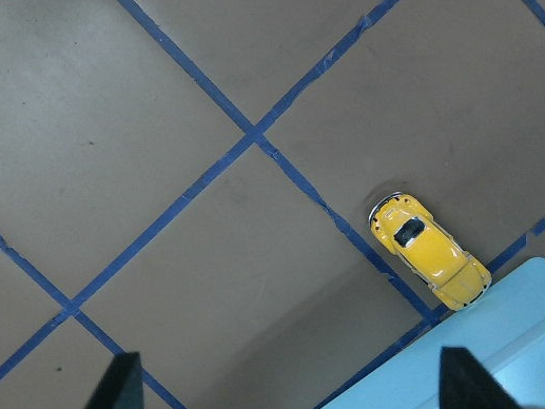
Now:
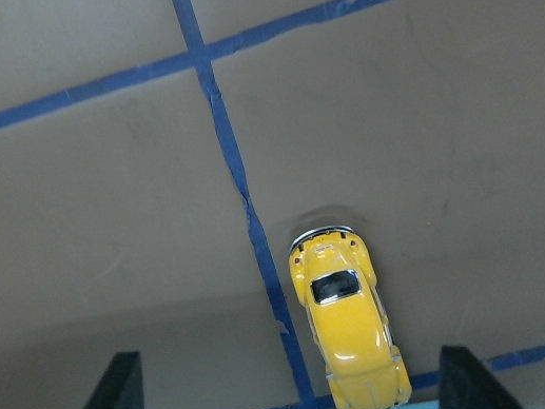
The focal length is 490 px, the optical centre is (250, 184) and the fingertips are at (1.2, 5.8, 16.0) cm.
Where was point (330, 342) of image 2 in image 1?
[424, 267]
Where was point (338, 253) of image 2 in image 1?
[400, 211]
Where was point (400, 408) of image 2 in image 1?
[489, 289]
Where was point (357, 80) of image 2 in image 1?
[358, 100]
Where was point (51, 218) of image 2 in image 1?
[208, 280]
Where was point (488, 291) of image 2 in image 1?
[506, 187]
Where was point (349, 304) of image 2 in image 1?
[423, 238]
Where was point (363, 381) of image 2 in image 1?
[456, 281]
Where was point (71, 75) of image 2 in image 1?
[180, 184]
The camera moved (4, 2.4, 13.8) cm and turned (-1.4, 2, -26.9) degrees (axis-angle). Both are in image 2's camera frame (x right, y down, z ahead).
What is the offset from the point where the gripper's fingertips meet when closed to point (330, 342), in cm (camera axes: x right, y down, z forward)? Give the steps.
Same point in image 1: (424, 267)
Lens distortion: small, but there's too little parallax to triangulate reliably
Depth by eye ≈ 27.2 cm
Right of the camera = (x - centre x) · depth / focal length = (330 - 250) · 27.2 / 490 = 4.4 cm
Down from the camera = (y - centre y) · depth / focal length = (342 - 184) · 27.2 / 490 = 8.8 cm
From the fingertips = (right, down, depth) - fingertips = (4.4, 8.8, 27.2) - (1.2, 5.8, 16.0) = (3.2, 3.0, 11.2) cm
Would closing now pinch that exact spot? no
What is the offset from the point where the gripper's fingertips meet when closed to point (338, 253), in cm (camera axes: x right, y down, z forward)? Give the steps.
Same point in image 1: (400, 211)
Lens distortion: small, but there's too little parallax to triangulate reliably
Depth by eye ≈ 28.2 cm
Right of the camera = (x - centre x) · depth / focal length = (338 - 250) · 28.2 / 490 = 5.1 cm
Down from the camera = (y - centre y) · depth / focal length = (253 - 184) · 28.2 / 490 = 4.0 cm
From the fingertips = (right, down, depth) - fingertips = (5.1, 4.0, 28.2) - (1.2, 5.8, 16.0) = (3.9, -1.8, 12.2) cm
Would closing now pinch that exact spot? no
